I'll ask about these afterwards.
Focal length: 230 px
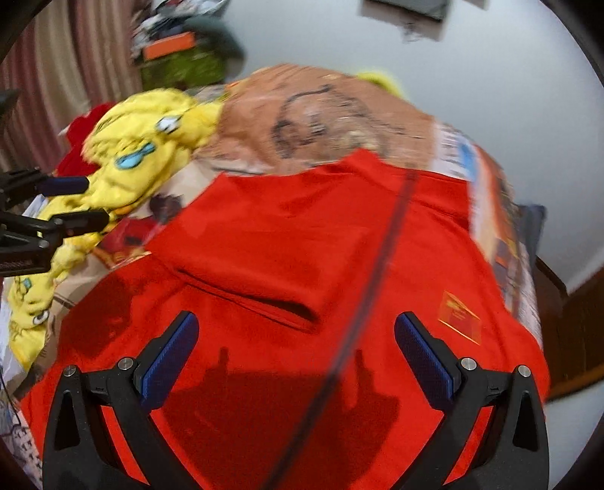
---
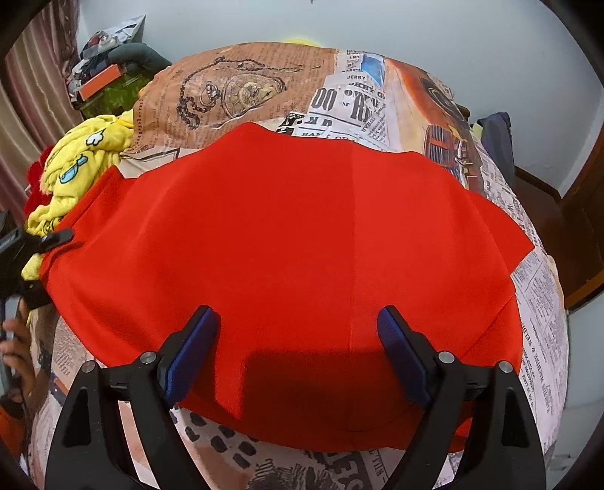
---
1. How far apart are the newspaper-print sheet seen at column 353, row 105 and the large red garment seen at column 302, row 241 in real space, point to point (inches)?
10.7
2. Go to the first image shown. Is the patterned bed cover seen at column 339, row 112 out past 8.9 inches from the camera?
yes
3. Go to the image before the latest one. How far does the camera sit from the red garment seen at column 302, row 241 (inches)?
9.8
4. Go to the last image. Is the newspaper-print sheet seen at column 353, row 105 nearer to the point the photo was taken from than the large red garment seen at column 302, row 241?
no
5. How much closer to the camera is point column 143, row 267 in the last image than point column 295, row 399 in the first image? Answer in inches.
0.9
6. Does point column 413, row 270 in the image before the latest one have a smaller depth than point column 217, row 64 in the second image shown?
yes
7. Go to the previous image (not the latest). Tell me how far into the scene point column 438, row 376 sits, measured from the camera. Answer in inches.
2.6
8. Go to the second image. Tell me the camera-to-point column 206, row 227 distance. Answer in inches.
5.6
